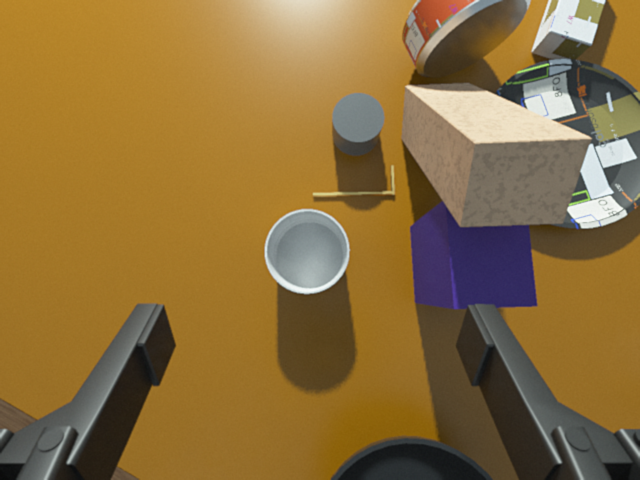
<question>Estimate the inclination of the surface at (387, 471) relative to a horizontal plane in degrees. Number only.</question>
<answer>5</answer>
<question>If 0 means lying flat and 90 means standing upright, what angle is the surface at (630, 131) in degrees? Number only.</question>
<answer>24</answer>
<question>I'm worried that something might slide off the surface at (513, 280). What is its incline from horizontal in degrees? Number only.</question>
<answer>0</answer>
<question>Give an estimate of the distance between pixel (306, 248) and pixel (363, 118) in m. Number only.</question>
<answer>0.109</answer>
